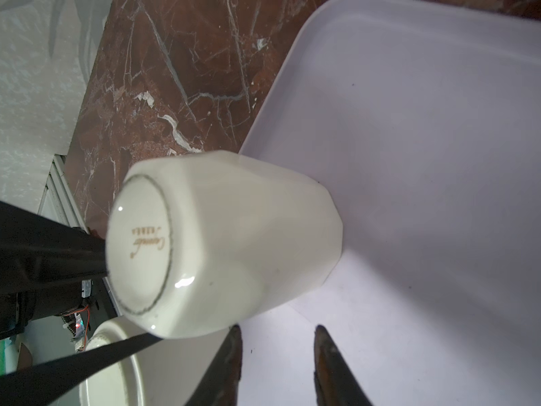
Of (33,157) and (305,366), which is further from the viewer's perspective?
(33,157)

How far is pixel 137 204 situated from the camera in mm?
82

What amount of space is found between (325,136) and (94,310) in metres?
0.384

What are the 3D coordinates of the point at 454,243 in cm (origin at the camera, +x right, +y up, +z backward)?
(9.8, -2.0, -11.8)

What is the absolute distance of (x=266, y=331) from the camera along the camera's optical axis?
179 millimetres

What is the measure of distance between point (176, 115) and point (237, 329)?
0.247 meters

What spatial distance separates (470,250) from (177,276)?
0.139 metres

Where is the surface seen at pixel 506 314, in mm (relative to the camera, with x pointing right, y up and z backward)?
(113, -50, -106)

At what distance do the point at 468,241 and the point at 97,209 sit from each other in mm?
460

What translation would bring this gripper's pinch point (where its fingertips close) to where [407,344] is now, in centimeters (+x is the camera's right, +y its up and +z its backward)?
(7.5, -2.4, -3.2)

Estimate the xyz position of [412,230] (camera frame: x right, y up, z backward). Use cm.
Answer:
(8.2, -1.5, -12.9)

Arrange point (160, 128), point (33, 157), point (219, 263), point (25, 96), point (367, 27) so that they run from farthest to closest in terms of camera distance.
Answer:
point (33, 157) > point (25, 96) > point (160, 128) > point (367, 27) > point (219, 263)

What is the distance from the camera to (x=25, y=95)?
0.435 meters

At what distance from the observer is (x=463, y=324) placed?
0.375 feet

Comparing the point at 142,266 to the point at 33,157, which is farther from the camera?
the point at 33,157

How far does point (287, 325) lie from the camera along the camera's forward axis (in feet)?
0.555

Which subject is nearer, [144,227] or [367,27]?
[144,227]

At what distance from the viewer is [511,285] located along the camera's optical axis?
105 mm

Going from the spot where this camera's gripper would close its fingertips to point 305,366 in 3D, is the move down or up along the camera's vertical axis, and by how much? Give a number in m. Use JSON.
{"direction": "down", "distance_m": 0.056}

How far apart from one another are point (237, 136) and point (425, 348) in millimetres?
198

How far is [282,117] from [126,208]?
0.436ft

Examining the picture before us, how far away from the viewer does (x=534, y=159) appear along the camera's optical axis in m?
0.104

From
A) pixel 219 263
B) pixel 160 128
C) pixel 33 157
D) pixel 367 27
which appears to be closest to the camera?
pixel 219 263

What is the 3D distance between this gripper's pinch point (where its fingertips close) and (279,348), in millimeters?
92

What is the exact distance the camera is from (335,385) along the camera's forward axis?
63 millimetres

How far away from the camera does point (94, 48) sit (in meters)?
0.460

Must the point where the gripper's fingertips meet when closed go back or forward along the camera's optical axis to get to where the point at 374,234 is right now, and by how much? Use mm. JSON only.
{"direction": "forward", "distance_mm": 45}
